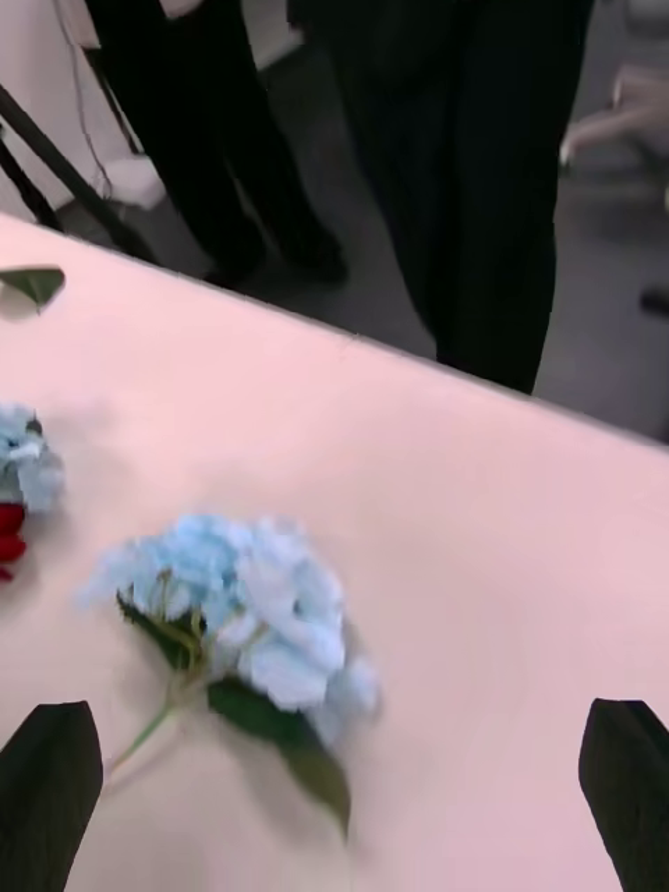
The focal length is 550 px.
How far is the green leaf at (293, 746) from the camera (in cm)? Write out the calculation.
Physical size ≈ 8.9 cm
Edges: (223, 680), (350, 799)
Apparent size = √((350 − 223)² + (799 − 680)²) = 174 px
Distance from the camera = focal length × physical size ÷ apparent size = 550 × 8.9 ÷ 174 = 28.1 cm
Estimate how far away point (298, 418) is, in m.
0.450
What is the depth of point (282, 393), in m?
0.471
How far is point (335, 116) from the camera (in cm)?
234.4
